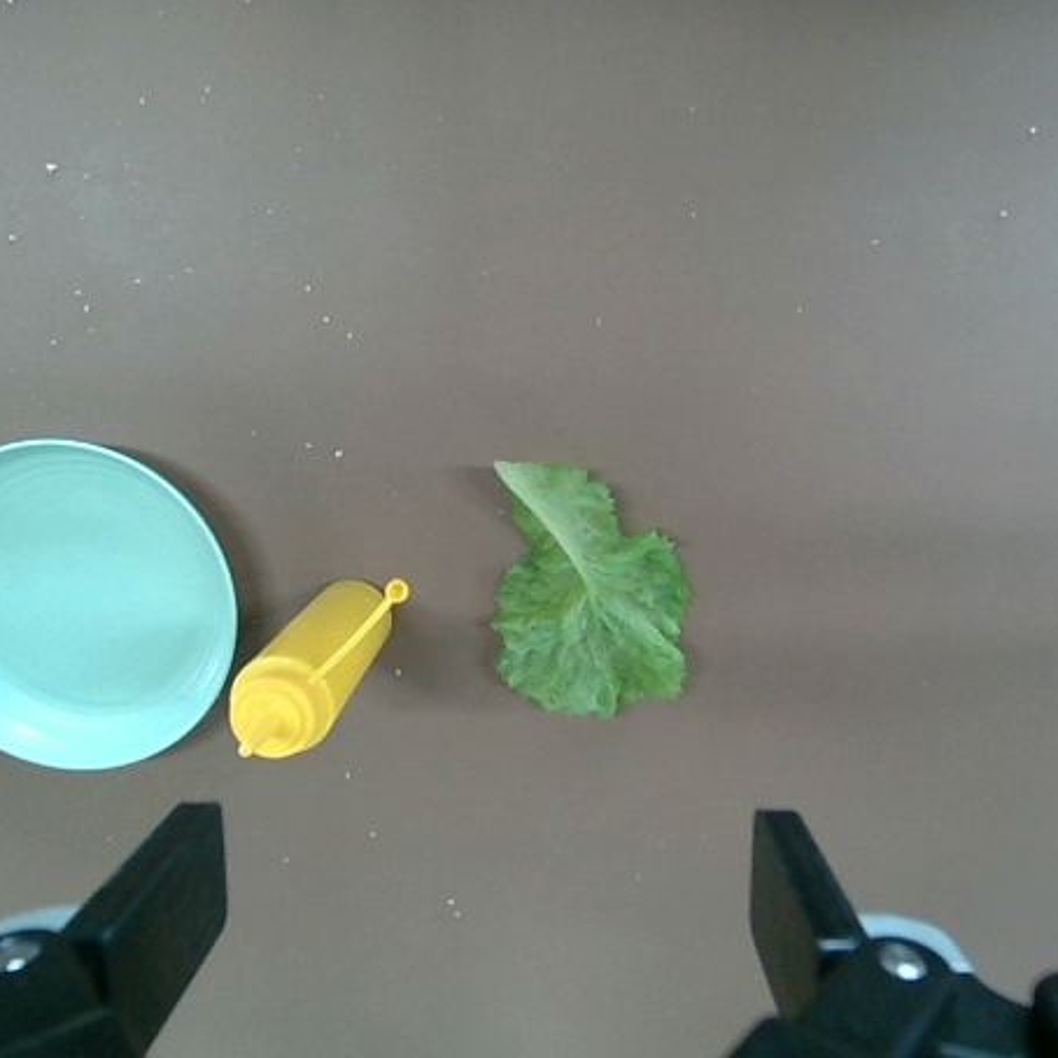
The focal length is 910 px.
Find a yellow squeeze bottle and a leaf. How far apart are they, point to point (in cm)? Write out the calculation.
Yellow squeeze bottle: at (287, 697), depth ≈ 39.2 cm
Leaf: at (593, 602), depth ≈ 52.3 cm
Difference in the image plane ≈ 14.1 cm
Depth difference = 52.3 − 39.2 = 13.1 cm
Total distance = √(difference in the image plane² + depth difference²) = √(14.1² + 13.1²) = 19.2 cm
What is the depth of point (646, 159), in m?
0.495
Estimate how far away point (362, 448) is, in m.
0.524
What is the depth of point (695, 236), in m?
0.502
